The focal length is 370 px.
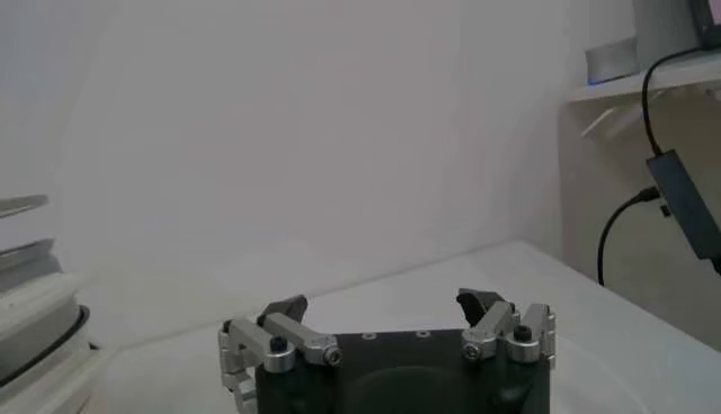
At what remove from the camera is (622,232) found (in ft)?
2.140

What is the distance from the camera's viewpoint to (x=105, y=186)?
56.1 centimetres

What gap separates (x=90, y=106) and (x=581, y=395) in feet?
2.232

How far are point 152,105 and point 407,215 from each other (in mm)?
418

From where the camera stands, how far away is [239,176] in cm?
57.0

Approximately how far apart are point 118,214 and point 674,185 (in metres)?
0.743

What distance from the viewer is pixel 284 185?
57.8 cm

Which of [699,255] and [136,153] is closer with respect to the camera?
[699,255]

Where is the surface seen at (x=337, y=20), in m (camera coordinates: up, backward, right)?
(0.275, -0.526, -0.038)

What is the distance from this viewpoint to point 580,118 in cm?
59.7

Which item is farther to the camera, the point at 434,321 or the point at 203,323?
the point at 203,323

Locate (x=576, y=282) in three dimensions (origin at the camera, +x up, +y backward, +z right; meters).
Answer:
(-0.084, -0.449, 0.259)

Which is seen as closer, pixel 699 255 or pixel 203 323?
pixel 699 255

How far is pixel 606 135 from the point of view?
591mm

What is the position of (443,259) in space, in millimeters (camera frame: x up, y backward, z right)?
(-77, -635, 136)

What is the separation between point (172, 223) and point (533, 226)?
596 millimetres

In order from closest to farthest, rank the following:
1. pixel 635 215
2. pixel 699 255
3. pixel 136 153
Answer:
1. pixel 699 255
2. pixel 136 153
3. pixel 635 215

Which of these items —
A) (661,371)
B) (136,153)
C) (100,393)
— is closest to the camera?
(661,371)

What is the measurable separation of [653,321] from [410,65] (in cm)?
43.3

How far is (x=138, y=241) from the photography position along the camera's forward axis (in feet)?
1.901

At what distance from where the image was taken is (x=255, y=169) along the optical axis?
56.9cm

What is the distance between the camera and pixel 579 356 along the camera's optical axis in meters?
0.321

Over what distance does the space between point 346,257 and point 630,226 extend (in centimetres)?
49.4
